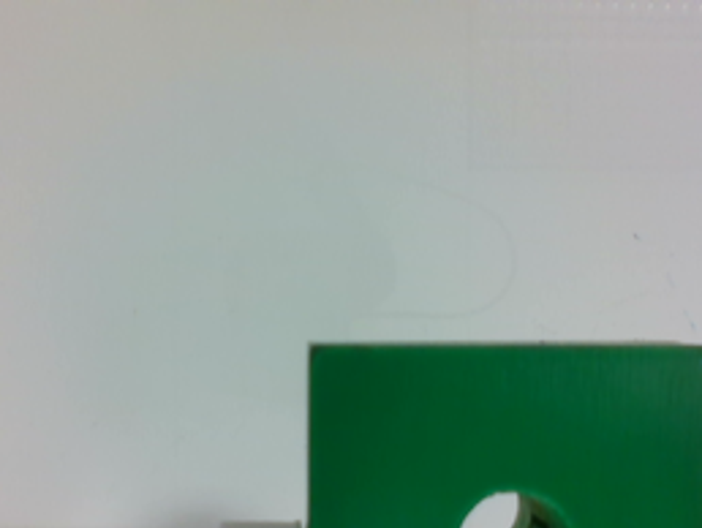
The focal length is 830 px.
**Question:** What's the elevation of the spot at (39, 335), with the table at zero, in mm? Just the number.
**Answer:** 0

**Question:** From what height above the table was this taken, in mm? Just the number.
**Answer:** 382

